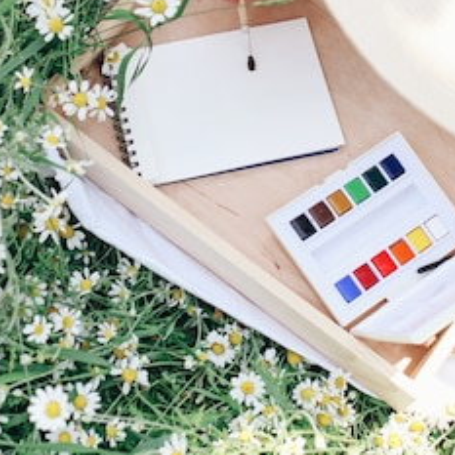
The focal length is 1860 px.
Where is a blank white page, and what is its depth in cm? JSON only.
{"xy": [227, 104], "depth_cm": 158.8}
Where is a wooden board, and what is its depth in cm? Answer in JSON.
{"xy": [270, 186], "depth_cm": 159.1}
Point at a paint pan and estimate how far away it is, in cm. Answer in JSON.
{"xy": [393, 247], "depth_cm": 158.9}
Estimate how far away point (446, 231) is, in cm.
160.0
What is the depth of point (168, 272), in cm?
161.6
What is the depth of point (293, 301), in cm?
154.0
